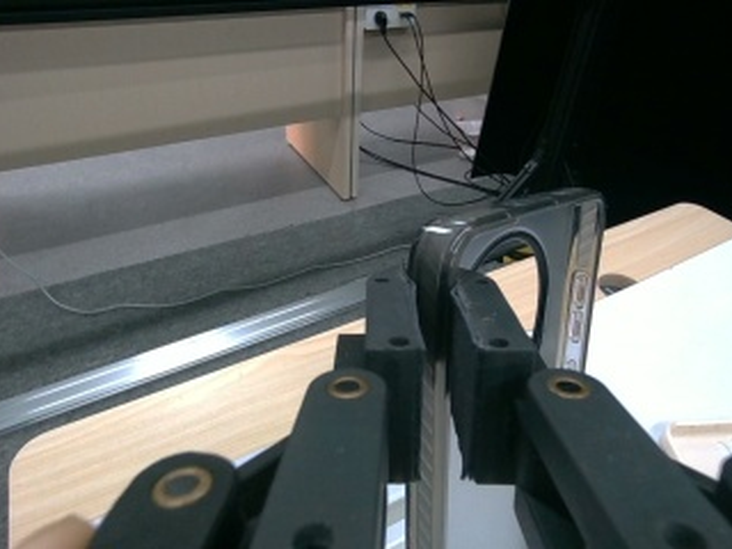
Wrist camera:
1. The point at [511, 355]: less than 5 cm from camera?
no
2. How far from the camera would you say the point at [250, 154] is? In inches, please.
Depth: 83.9 in.
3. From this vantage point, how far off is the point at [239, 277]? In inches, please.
The camera is 59.4 in from the point at [239, 277].
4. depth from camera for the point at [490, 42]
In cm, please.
Depth: 169.8 cm.
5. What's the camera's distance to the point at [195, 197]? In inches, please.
The camera is 73.0 in from the point at [195, 197].
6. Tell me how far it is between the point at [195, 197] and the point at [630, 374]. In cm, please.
About 172.4 cm apart.
